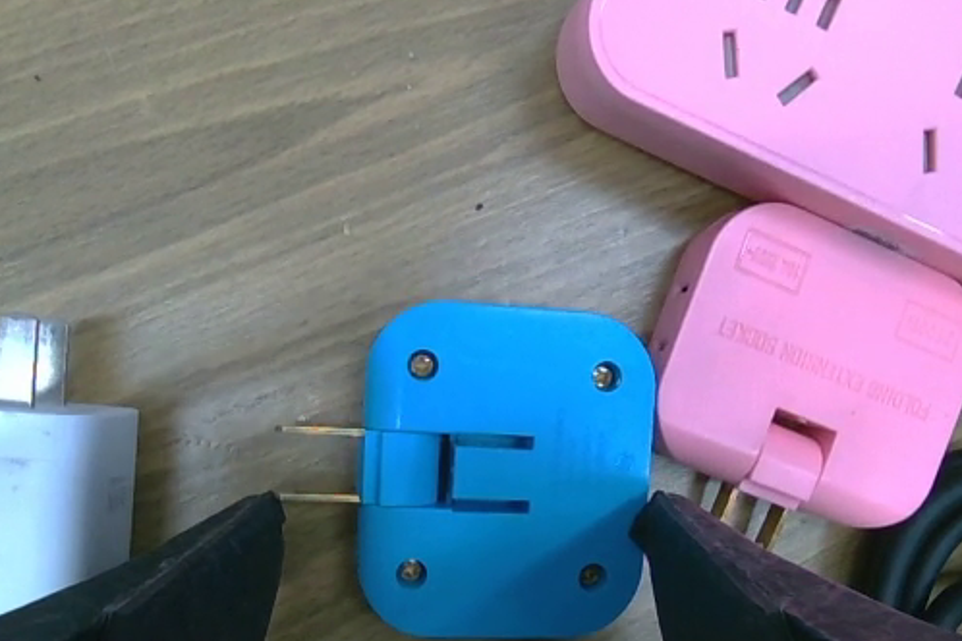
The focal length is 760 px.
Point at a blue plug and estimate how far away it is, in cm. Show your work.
Position in the image: (509, 416)
Opposite edges: (492, 637), (516, 308)
Size in the image = √((516 − 492)² + (637 − 308)²) = 330 px
Actual size ≈ 6.4 cm
Depth = focal length × actual size ÷ size in the image = 760 × 6.4 ÷ 330 = 14.7 cm
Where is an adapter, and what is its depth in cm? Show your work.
Position in the image: (818, 356)
Opposite edges: (664, 307), (954, 424)
Size in the image = √((954 − 664)² + (424 − 307)²) = 313 px
Actual size ≈ 6.5 cm
Depth = focal length × actual size ÷ size in the image = 760 × 6.5 ÷ 313 = 15.8 cm
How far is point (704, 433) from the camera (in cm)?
15.1
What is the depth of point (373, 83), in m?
0.153
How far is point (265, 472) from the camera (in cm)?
15.5
